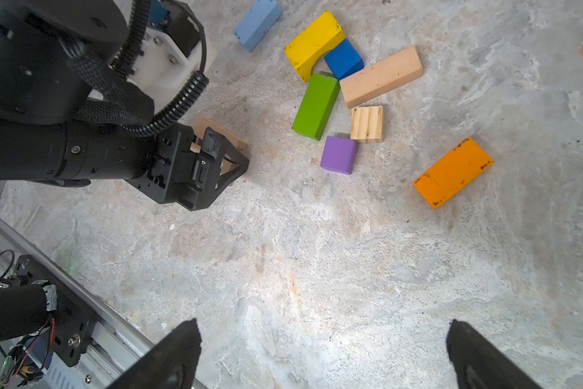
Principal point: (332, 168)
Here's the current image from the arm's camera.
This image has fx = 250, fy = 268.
[request] What move, in mm along the camera axes (x forward, y right, z up), would bring the gripper's fingertips exactly to the green bar?
[reply] (167, -3, 137)
